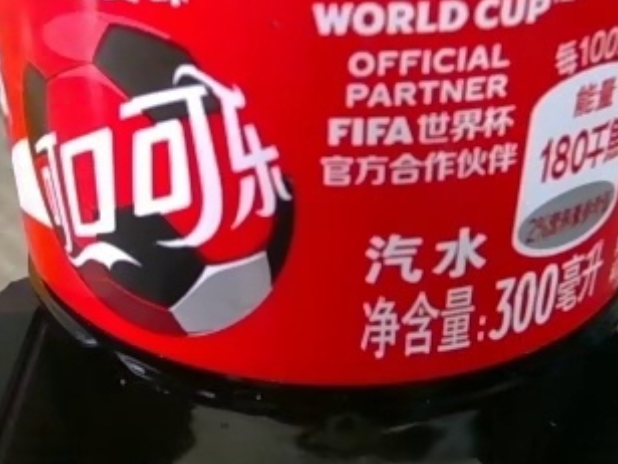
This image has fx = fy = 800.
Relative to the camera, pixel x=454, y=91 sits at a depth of 2.1 in.
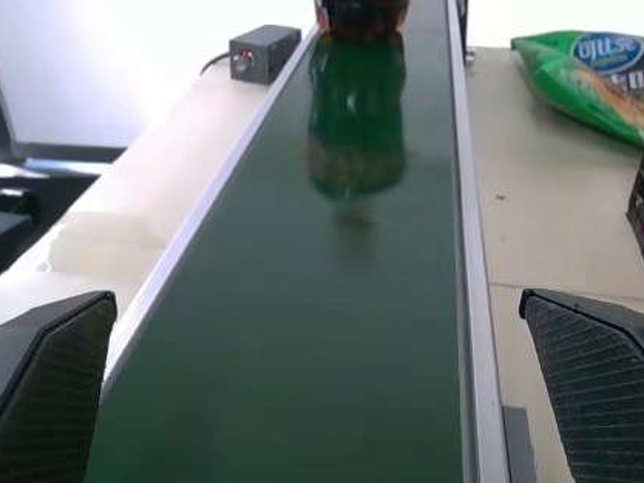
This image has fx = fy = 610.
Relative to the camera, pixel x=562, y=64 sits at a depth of 17.5 in.
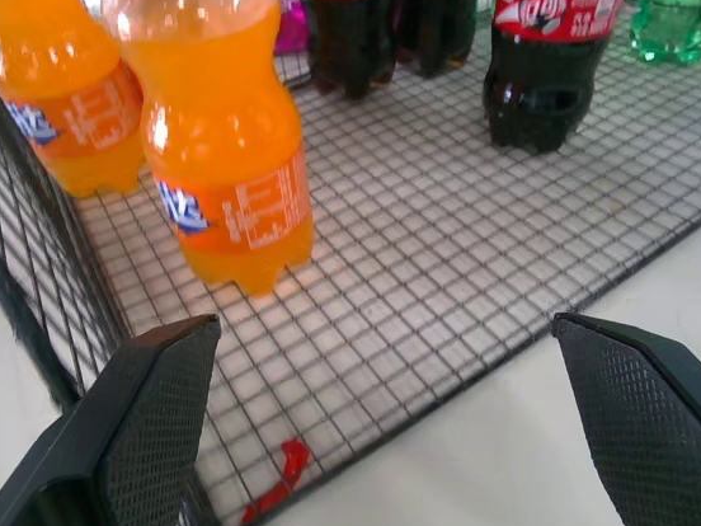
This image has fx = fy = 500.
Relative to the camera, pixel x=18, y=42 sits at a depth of 8.9 in.
